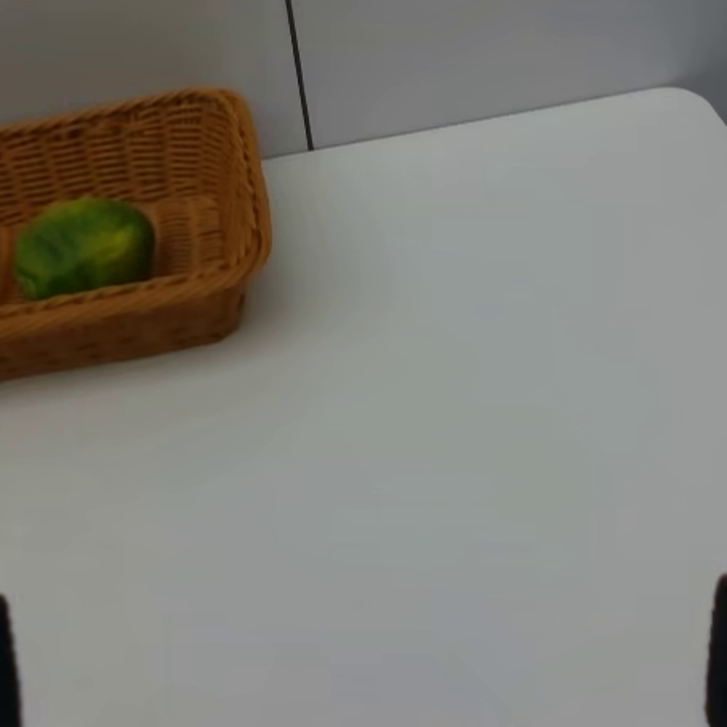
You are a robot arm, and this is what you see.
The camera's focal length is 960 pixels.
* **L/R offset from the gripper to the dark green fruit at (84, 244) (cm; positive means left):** 14
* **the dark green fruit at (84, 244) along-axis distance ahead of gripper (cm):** 42
